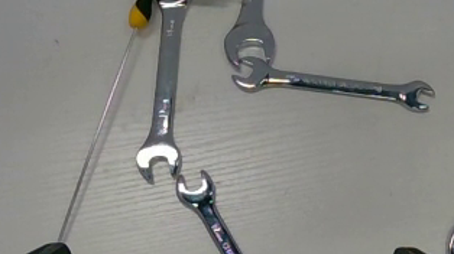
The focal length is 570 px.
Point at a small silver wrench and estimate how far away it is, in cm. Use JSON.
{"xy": [263, 75], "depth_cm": 38.6}
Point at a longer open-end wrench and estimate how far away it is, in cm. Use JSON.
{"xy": [250, 32], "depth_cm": 39.4}
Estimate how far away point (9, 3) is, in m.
0.409
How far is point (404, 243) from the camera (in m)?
0.357
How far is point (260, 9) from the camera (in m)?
0.398
